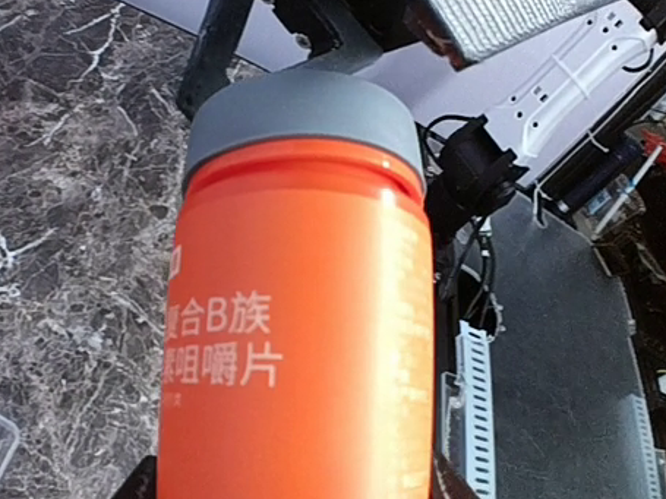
> what depth is the surface at (x=303, y=256) at
1: 7.4 cm 2: 4.5 cm
1: 7.4 cm
> distance camera the surface at (x=81, y=458)
1: 19.2 cm 2: 26.9 cm 3: 9.7 cm 4: 13.6 cm
2: 26.9 cm
> Of the surface at (x=423, y=224) and the surface at (x=157, y=297), which sits deeper in the scene?
1: the surface at (x=157, y=297) 2: the surface at (x=423, y=224)
1: the surface at (x=157, y=297)
> i need the depth for the surface at (x=161, y=5)
1: 61.3 cm 2: 445.3 cm 3: 118.8 cm 4: 230.0 cm
1: 61.3 cm
